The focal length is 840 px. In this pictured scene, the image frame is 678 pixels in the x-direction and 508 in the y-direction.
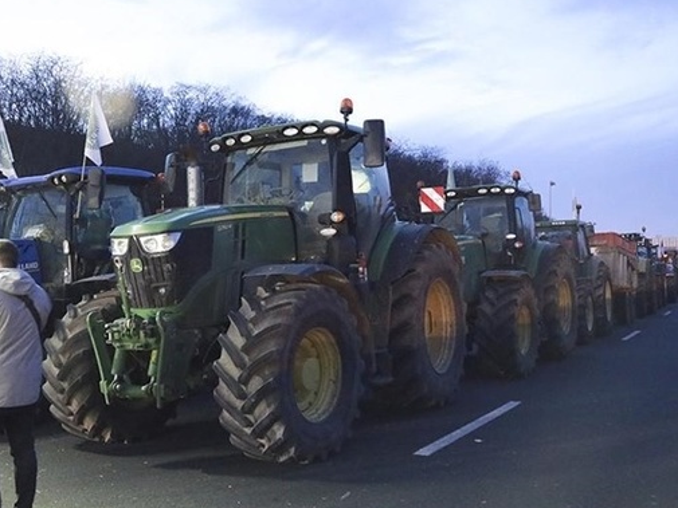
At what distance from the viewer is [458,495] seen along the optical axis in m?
5.73

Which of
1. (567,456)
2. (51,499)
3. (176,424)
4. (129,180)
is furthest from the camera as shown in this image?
(129,180)

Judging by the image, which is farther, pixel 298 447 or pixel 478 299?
pixel 478 299

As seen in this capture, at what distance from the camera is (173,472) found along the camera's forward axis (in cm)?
645

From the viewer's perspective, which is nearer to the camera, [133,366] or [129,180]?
[133,366]

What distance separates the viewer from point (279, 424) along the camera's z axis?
6121 mm

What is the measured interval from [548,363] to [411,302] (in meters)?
5.34

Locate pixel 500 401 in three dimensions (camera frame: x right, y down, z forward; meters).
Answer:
(1.80, 1.65, 9.42)

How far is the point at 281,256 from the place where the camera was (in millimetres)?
7606

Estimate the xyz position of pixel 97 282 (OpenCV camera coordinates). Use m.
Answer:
(-2.52, 0.29, 8.64)

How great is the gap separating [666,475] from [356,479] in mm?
2267

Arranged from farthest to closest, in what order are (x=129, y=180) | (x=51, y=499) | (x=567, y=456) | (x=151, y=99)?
1. (x=151, y=99)
2. (x=129, y=180)
3. (x=567, y=456)
4. (x=51, y=499)

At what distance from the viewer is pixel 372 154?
743cm

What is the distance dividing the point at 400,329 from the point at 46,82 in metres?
34.5

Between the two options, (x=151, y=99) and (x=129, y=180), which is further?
(x=151, y=99)

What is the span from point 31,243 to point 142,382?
3142 millimetres

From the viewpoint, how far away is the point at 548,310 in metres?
13.2

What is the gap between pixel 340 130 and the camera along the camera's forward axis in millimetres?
7913

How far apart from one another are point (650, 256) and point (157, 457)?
2482cm

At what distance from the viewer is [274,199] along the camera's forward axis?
26.4 ft

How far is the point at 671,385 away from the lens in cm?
1037

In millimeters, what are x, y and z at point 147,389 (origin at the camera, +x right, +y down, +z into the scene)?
(-1466, 1035, 6324)

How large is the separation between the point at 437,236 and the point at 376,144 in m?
2.30
